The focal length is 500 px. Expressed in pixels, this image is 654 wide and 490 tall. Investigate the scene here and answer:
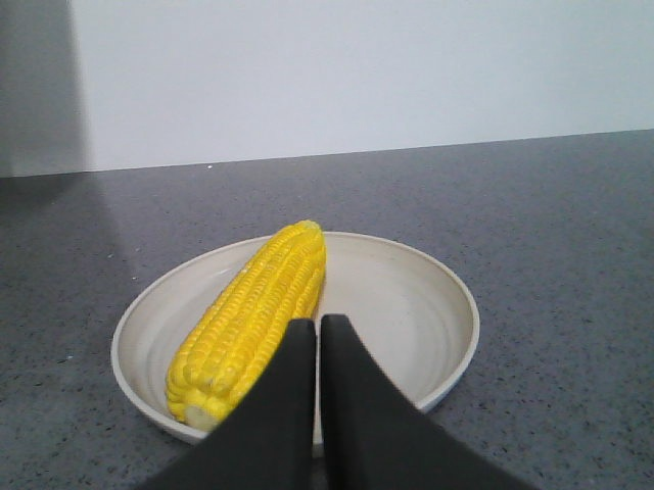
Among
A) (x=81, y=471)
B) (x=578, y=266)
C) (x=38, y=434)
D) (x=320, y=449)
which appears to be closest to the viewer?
(x=320, y=449)

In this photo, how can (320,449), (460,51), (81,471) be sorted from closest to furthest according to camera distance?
(320,449) < (81,471) < (460,51)

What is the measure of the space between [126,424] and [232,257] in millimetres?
139

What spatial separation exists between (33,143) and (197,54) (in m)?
0.242

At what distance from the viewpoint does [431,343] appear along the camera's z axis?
0.270 m

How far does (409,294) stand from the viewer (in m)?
0.313

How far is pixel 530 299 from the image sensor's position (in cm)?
31.8

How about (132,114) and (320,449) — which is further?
(132,114)

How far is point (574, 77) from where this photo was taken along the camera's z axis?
2.112 ft

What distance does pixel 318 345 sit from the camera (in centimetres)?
11.2

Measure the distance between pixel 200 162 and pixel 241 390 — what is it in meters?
0.494

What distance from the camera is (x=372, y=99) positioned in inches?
25.49

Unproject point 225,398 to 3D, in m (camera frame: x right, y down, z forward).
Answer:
(-0.037, 0.074, 0.213)

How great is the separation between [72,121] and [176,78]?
5.71 inches

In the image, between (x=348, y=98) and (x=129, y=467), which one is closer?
(x=129, y=467)

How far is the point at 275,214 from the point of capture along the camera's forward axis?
0.473 meters

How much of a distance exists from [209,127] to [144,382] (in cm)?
46.1

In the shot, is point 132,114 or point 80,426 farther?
point 132,114

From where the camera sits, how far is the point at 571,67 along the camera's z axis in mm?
640

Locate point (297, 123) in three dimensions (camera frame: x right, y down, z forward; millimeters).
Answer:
(-21, -127, 656)

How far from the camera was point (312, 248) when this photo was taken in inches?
12.37

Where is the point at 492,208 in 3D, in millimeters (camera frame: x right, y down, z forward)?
(159, -11, 456)

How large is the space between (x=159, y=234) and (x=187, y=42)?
283 mm
